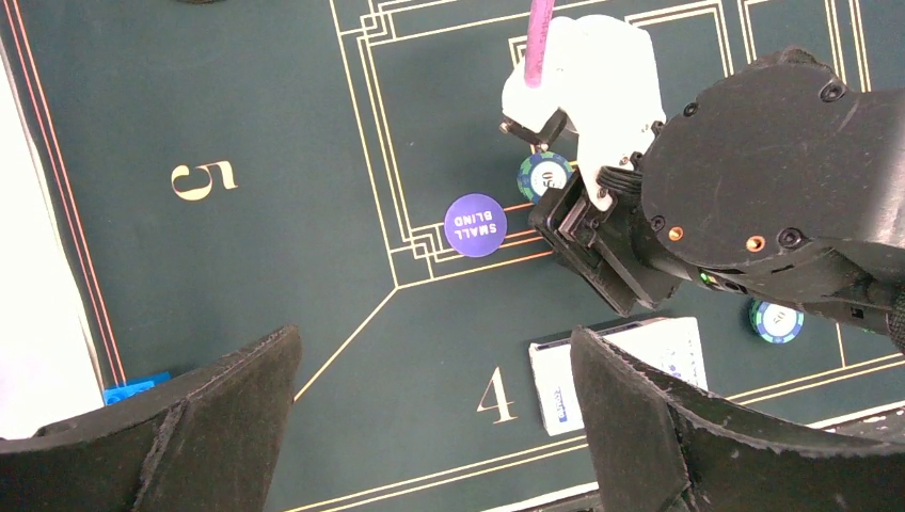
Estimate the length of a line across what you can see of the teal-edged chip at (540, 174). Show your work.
Physical size ≈ 4.2 cm
Edge pixels: (518, 188), (566, 159)
Apparent size = √((566 − 518)² + (188 − 159)²) = 56 px
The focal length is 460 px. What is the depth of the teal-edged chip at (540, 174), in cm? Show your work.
Distance = focal length × physical size ÷ apparent size = 460 × 4.2 ÷ 56 = 34.5 cm
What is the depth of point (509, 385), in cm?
36.0
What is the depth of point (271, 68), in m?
0.332
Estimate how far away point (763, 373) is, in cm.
37.5
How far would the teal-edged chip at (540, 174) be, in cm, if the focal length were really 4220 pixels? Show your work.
Distance = focal length × physical size ÷ apparent size = 4220 × 4.2 ÷ 56 = 316.5 cm
